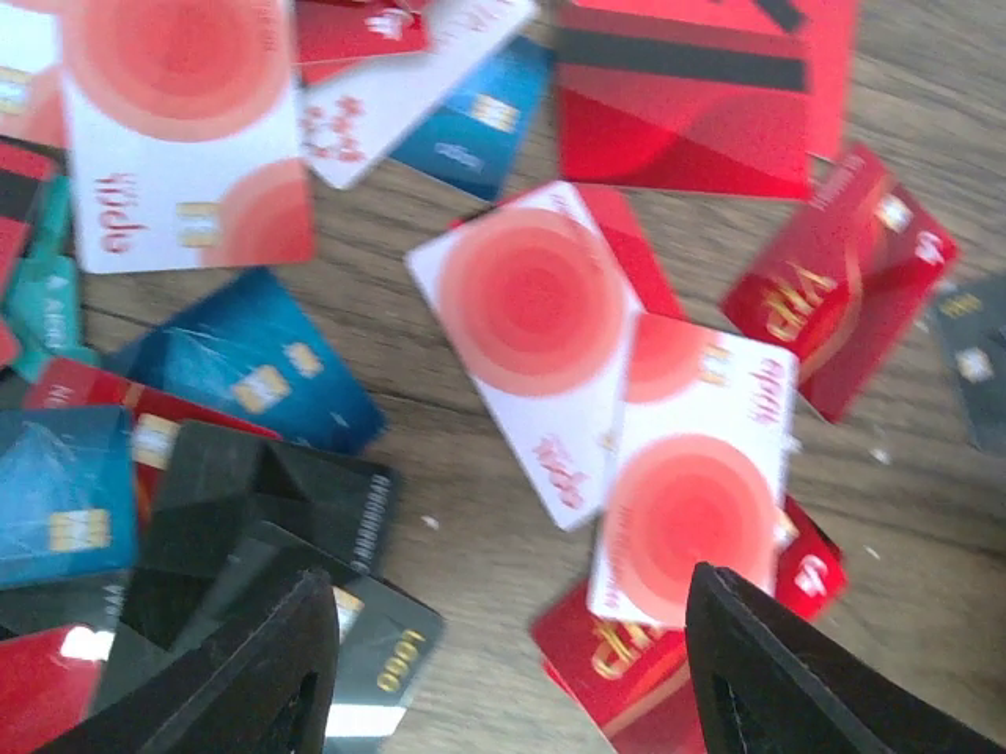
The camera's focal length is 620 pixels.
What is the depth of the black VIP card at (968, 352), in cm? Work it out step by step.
Physical size ≈ 5.0 cm
Edge pixels: (968, 285), (968, 429)
Size in the image = 429 - 285 = 144 px
Depth = focal length · physical size / size in the image = 620 · 5.0 / 144 = 21.5 cm
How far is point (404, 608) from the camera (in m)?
0.153
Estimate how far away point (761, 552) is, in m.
0.178
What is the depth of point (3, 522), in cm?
13.1
